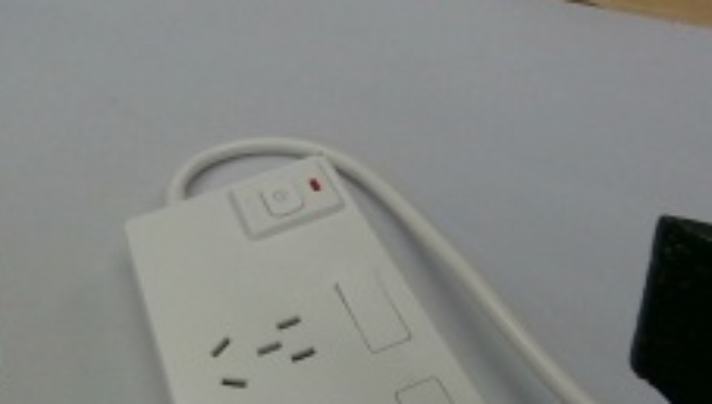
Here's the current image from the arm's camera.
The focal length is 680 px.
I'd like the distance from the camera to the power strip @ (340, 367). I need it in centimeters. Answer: ~21.0 cm
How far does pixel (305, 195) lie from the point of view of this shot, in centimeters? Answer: ~25.8 cm
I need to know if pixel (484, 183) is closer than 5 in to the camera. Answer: no
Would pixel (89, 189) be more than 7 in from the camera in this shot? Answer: yes
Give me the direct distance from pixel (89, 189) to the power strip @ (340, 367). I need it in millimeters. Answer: ~158 mm
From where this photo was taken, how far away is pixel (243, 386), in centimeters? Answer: ~20.6 cm
